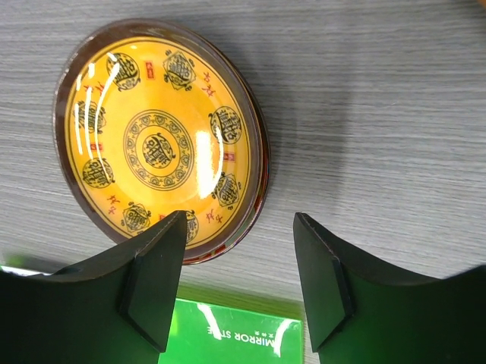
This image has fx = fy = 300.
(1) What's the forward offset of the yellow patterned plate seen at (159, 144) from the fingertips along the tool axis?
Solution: 0.061 m.
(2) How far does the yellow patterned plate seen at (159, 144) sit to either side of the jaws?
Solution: Left: 0.052 m.
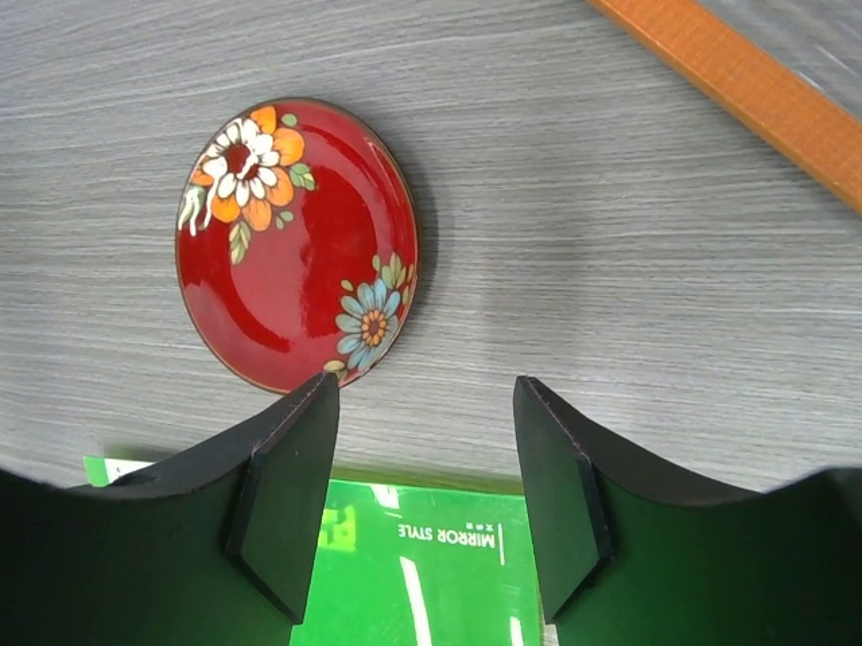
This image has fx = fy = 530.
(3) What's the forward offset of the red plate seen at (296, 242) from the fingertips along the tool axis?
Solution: 0.131 m.
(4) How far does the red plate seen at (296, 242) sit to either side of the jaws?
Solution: Left: 0.070 m.
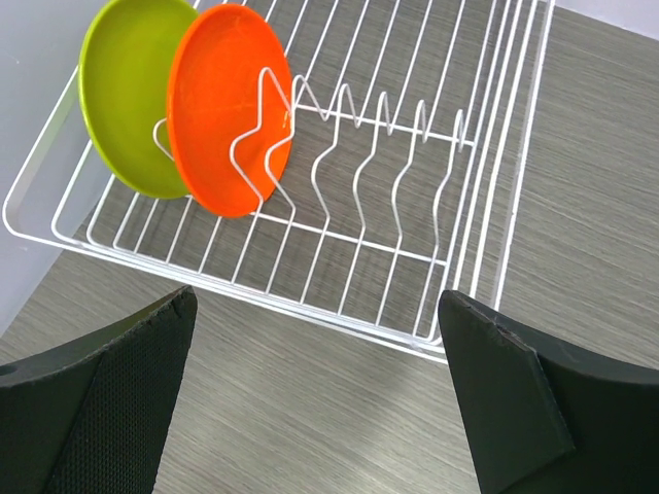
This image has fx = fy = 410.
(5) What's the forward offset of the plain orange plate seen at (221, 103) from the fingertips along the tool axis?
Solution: 0.184 m.
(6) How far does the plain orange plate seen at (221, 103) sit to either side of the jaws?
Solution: Left: 0.073 m.
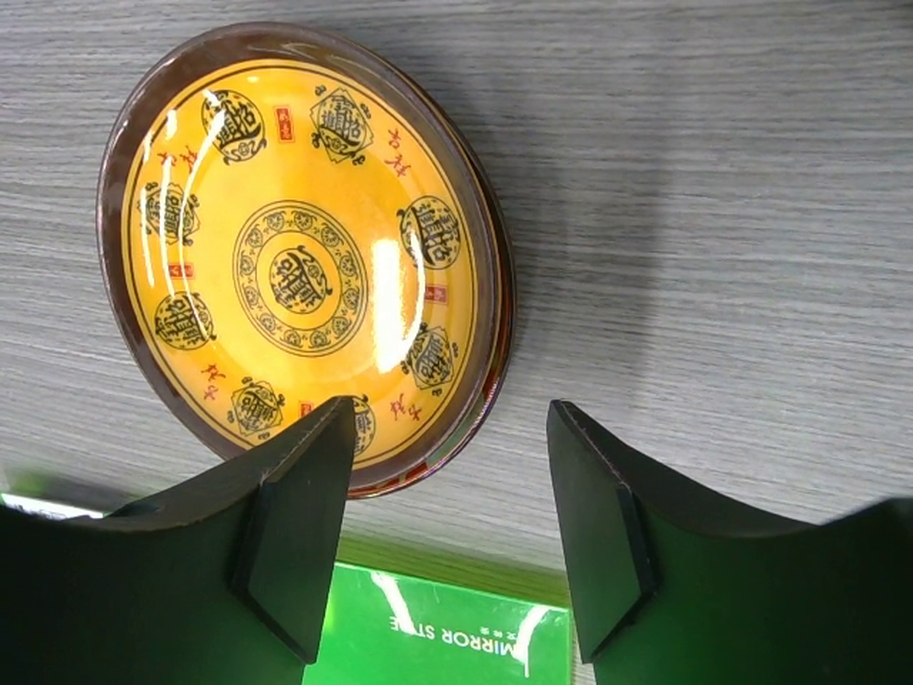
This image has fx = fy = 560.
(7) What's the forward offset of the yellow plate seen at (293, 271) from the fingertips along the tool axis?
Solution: 0.059 m.
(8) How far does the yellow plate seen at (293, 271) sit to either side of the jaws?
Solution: Left: 0.054 m.
